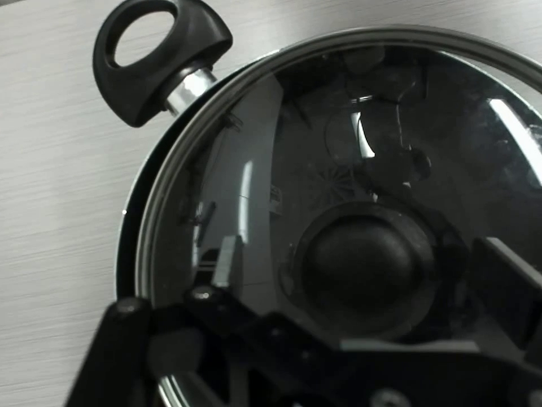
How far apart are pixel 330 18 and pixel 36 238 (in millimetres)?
310

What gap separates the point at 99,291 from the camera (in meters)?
0.343

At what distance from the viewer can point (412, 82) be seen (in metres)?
0.220

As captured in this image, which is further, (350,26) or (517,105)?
(350,26)

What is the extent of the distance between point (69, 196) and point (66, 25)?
157 mm

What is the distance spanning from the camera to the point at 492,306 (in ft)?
0.469

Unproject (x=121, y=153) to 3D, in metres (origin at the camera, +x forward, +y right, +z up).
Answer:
(0.355, -0.128, 0.043)

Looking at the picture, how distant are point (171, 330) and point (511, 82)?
189 mm

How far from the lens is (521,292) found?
128 mm

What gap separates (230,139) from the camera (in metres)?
0.243

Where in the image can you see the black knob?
[363,271]

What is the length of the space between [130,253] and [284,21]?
9.04 inches

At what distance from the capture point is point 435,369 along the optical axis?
0.090 metres

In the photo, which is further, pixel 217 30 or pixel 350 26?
pixel 350 26

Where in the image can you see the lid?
[320,119]

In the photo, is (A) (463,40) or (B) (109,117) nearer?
(A) (463,40)

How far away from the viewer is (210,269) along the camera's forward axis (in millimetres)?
136

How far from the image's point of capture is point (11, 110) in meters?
0.377

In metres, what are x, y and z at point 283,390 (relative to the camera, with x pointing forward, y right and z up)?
(0.083, 0.002, -0.038)
